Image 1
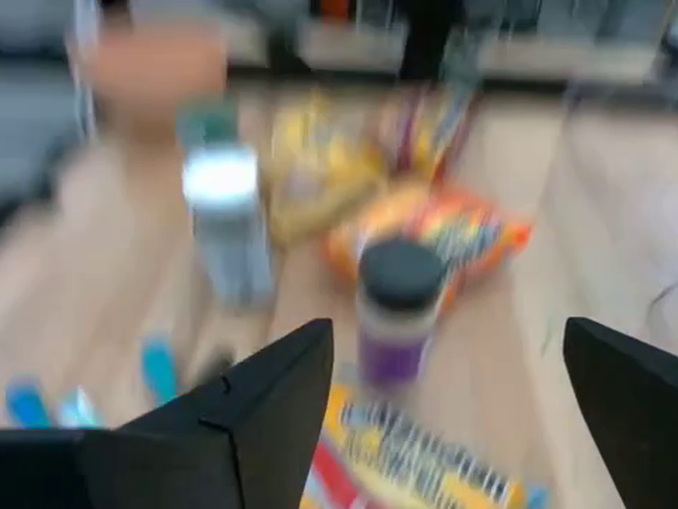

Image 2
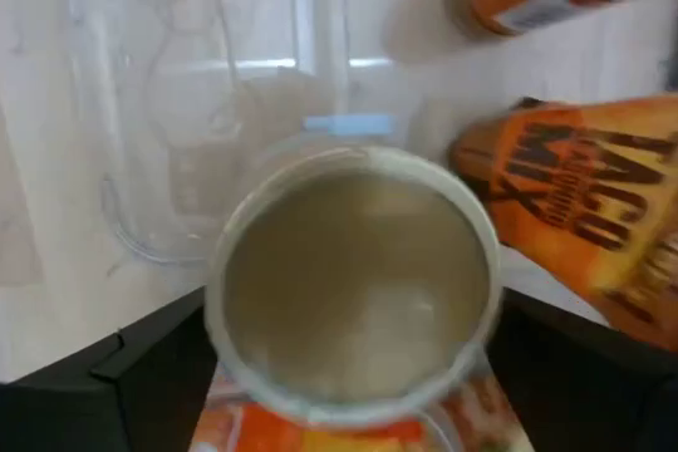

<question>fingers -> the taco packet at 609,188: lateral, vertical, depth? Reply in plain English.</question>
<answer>7.5 centimetres to the right, 2.6 centimetres up and 1.5 centimetres forward to get there.</answer>
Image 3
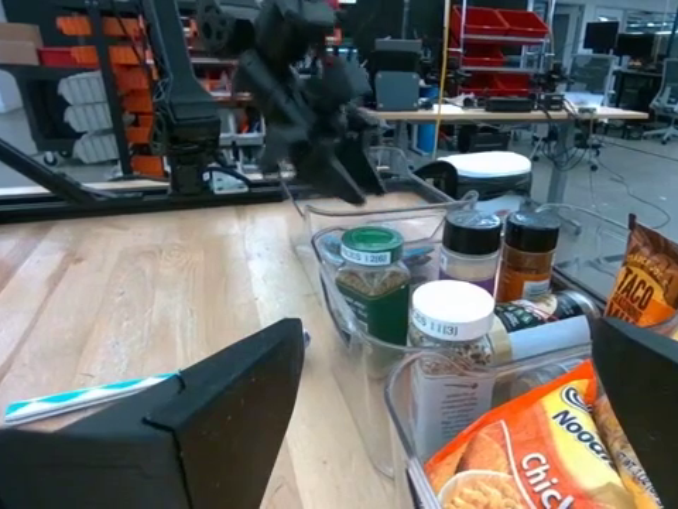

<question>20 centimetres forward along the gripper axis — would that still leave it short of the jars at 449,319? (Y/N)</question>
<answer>N</answer>
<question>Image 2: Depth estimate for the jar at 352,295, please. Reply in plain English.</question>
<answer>Somewhere near 8.8 centimetres.</answer>
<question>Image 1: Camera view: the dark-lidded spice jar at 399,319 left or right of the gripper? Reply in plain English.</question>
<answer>The dark-lidded spice jar at 399,319? left.</answer>
